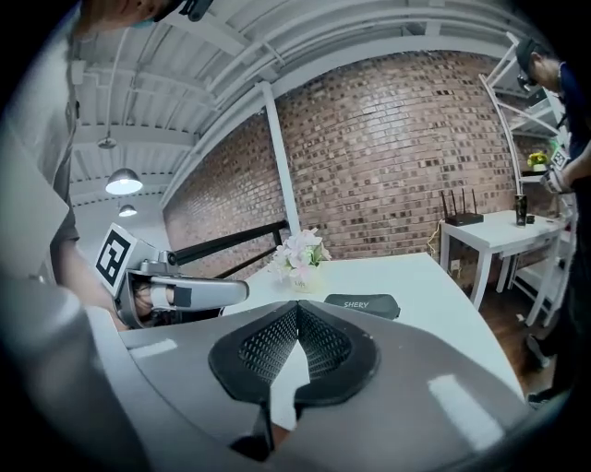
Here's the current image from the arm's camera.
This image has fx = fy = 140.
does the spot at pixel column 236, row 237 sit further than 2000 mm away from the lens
no
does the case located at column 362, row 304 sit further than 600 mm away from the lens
no
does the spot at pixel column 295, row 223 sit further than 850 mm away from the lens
yes
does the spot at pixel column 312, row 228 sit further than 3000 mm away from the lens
no
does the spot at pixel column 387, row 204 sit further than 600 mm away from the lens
yes
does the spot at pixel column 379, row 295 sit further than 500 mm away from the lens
no
